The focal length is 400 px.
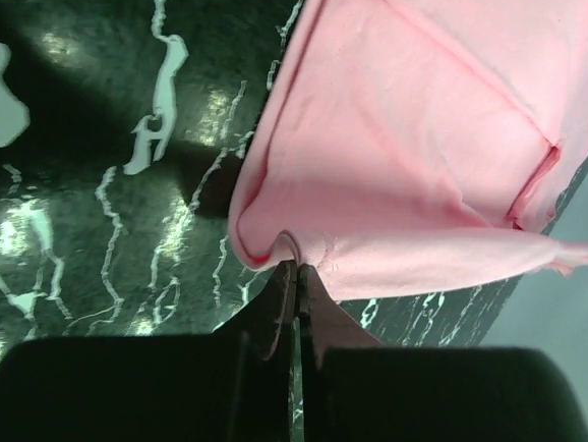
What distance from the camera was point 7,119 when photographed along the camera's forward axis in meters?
0.12

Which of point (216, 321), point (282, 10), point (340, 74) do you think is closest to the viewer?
point (282, 10)

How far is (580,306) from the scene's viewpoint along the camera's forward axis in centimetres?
74.6

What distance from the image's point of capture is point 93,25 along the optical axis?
120mm

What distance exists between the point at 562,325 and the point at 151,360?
0.94 meters

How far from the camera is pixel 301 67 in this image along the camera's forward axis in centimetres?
17.5

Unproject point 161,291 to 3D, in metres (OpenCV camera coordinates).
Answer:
(-0.062, 0.033, 0.189)

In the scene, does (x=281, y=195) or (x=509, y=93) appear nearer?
(x=281, y=195)

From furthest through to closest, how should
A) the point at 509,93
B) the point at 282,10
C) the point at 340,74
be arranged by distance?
the point at 509,93 > the point at 340,74 > the point at 282,10

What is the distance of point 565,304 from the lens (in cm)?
76.2

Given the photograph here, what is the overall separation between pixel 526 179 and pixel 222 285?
40.9 cm

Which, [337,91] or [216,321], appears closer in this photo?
[337,91]

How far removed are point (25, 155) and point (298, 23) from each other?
0.11 meters

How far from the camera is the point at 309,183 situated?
219mm

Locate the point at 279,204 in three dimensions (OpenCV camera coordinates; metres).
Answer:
(-0.008, -0.009, 0.211)

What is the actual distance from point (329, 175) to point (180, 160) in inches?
3.64

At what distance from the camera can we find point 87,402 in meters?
0.03

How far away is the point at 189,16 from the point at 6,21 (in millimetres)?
53

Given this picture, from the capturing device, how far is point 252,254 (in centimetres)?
20.9

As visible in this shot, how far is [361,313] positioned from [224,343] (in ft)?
1.08

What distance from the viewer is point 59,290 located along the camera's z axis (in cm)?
15.5

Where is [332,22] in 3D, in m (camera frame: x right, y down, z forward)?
(0.017, -0.088, 0.174)
